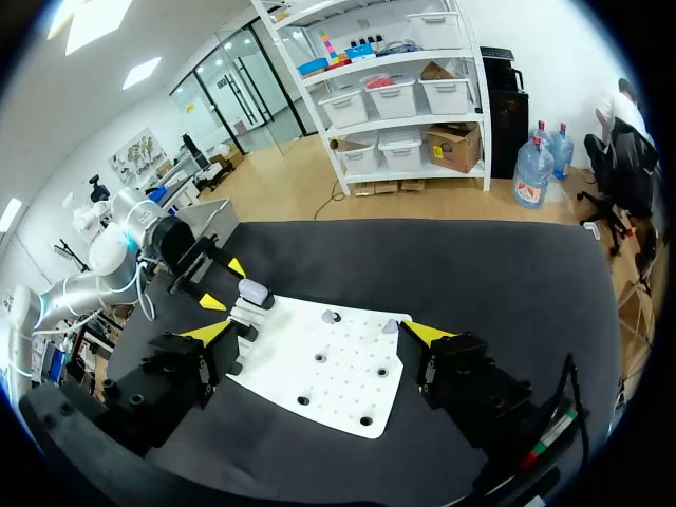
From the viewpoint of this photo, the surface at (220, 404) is 25.5 cm away.
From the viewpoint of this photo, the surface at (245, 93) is 301.8 cm away.
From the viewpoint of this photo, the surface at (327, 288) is 34.1 cm away.
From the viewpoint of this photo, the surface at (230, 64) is 259.9 cm away.
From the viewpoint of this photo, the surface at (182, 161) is 329.7 cm away.
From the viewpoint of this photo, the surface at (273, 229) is 50.9 cm away.
